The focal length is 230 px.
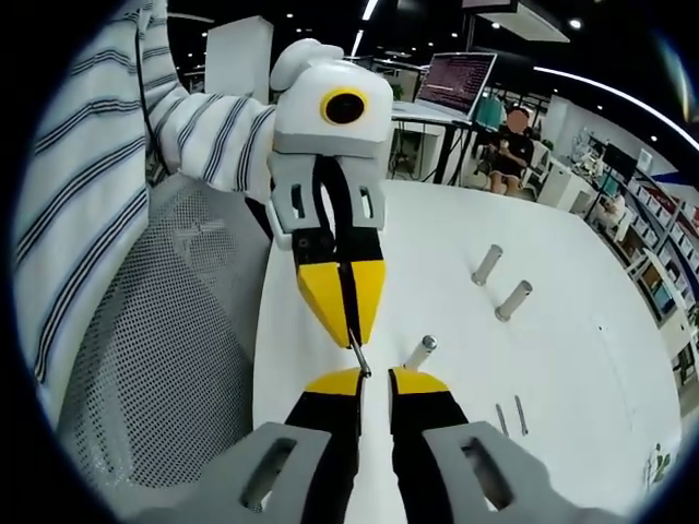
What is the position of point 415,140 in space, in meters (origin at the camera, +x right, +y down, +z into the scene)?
(0.534, -1.327, 2.132)

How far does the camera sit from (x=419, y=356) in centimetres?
18.3

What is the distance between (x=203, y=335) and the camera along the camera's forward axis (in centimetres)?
17.9

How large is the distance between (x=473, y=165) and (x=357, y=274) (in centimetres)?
243.6

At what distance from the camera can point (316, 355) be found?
0.218 metres

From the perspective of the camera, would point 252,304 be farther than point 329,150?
Yes

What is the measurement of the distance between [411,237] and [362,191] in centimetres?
23.6

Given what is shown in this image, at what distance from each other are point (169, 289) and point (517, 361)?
1.263 feet

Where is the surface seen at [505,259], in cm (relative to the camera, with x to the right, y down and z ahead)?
(25.7, -1.4, 37.0)

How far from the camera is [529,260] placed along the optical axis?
0.380 metres

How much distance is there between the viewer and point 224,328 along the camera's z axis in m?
0.212

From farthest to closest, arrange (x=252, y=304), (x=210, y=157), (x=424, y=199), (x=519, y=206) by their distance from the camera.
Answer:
(x=519, y=206), (x=424, y=199), (x=252, y=304), (x=210, y=157)

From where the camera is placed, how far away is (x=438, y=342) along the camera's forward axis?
0.799 feet

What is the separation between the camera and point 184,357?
0.147 metres

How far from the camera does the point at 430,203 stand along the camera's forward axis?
46.9 cm

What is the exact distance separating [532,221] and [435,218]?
34.4cm
